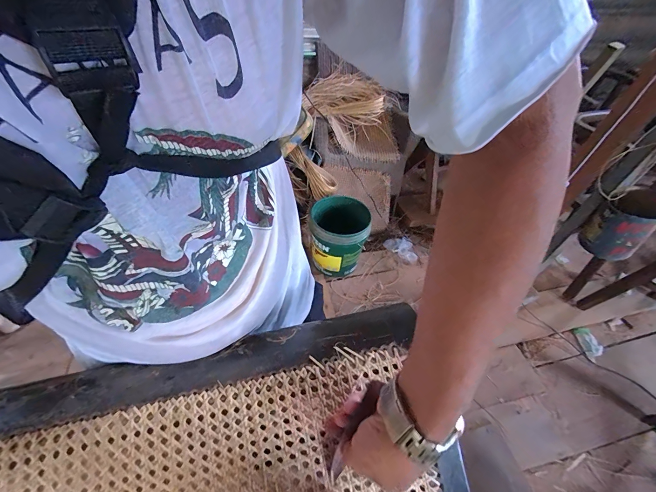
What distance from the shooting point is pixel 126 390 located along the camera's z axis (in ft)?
1.092

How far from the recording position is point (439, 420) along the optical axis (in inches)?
8.34

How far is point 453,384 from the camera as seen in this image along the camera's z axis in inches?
8.22

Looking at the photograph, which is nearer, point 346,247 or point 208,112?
point 208,112

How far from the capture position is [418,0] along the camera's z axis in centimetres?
14.2

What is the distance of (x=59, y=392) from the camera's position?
33.6cm

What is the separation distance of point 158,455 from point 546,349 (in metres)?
1.550

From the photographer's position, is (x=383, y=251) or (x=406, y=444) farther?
(x=383, y=251)

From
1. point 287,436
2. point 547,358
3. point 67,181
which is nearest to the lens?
point 67,181

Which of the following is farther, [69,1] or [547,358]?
[547,358]

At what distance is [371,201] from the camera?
164.0 centimetres

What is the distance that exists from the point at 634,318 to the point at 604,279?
8.48 inches

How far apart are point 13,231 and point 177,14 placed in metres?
0.132

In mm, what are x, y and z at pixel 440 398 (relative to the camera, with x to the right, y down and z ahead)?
(81, 110, 213)

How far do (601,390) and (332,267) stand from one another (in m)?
1.217

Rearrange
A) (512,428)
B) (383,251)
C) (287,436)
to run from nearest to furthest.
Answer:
(287,436), (512,428), (383,251)

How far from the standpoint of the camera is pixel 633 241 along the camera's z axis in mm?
940

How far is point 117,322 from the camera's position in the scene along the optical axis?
9.85 inches

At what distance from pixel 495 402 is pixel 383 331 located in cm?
106.5

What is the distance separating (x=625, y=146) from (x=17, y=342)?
8.207ft

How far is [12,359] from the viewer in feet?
3.748

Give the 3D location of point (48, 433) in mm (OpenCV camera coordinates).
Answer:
(-286, 192, 301)

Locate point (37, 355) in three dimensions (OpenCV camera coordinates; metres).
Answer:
(-1.151, 0.433, 1.168)
